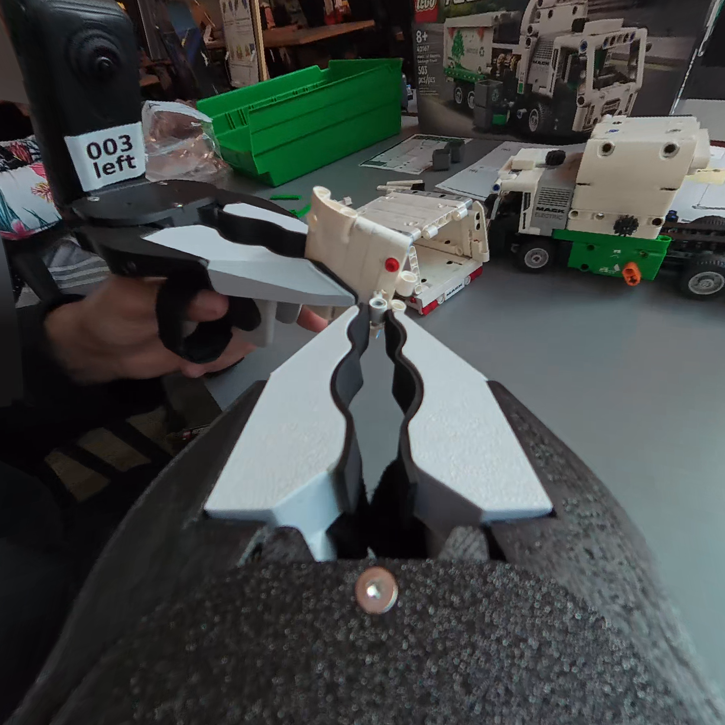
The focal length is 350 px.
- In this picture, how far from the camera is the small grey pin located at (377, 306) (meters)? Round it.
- The depth is 0.14 meters.
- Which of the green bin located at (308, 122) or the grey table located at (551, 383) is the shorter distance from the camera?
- The grey table is nearer the lens.
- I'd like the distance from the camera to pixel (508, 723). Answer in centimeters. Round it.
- Approximately 4 centimeters.
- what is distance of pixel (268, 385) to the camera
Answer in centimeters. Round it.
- About 10 centimeters from the camera.
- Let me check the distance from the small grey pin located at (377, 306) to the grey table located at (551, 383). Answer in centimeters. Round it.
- It comes to 13 centimeters.
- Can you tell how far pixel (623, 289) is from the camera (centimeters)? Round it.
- 25 centimeters, roughly.
